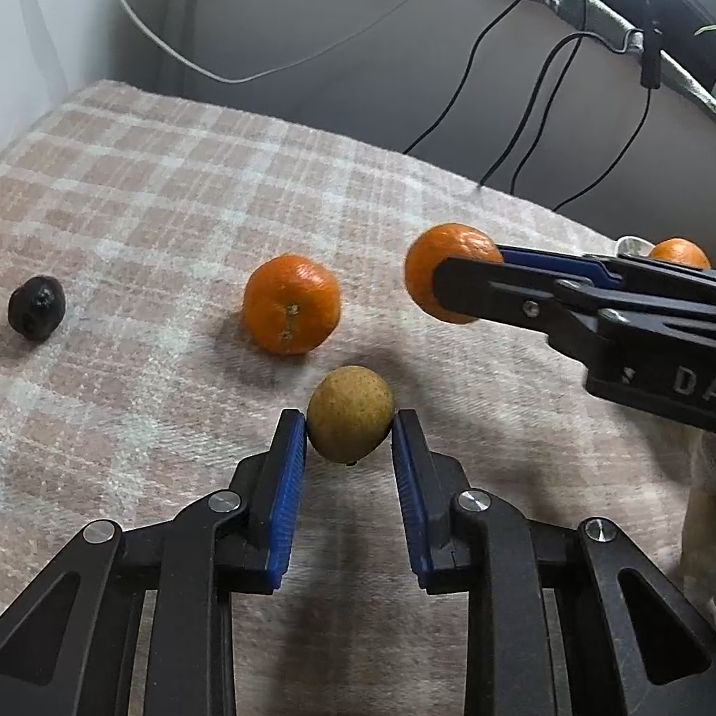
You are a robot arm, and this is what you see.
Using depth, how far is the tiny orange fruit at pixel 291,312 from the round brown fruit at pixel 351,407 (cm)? 4.3 cm.
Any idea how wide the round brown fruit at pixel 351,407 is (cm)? 2.5 cm.
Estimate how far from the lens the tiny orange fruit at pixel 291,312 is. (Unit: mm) 142 mm.
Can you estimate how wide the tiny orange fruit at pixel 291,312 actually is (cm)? 3.5 cm.
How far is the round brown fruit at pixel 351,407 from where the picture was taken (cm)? 11.5 cm.
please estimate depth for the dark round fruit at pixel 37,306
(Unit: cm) 12.1 cm.
